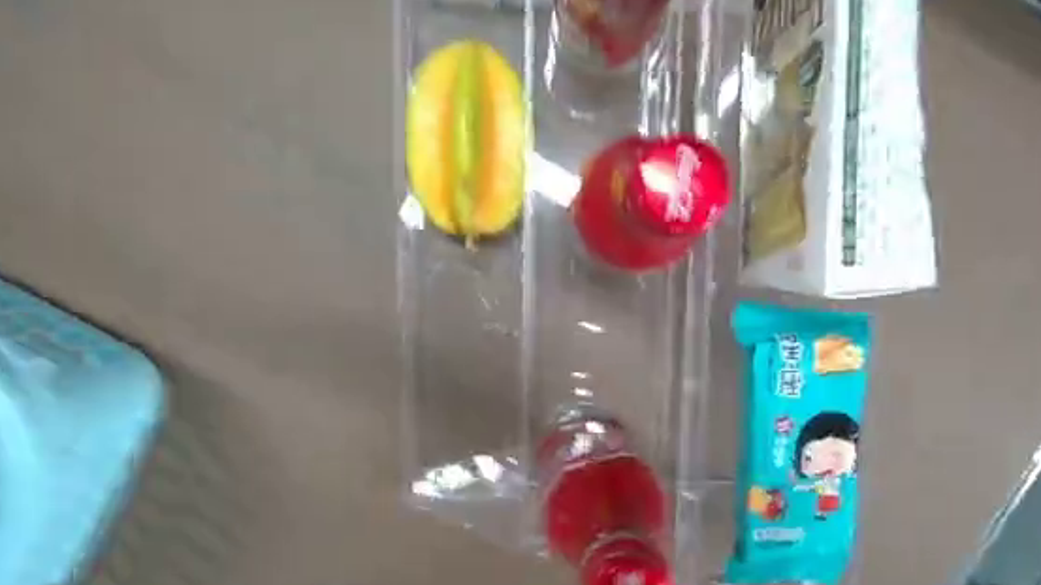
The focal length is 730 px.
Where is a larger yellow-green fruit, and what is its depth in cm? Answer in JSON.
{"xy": [465, 108], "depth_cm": 37.8}
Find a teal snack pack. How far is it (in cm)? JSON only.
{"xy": [808, 354], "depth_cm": 29.1}
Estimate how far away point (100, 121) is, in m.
0.425
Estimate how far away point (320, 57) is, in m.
0.430
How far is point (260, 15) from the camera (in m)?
0.423
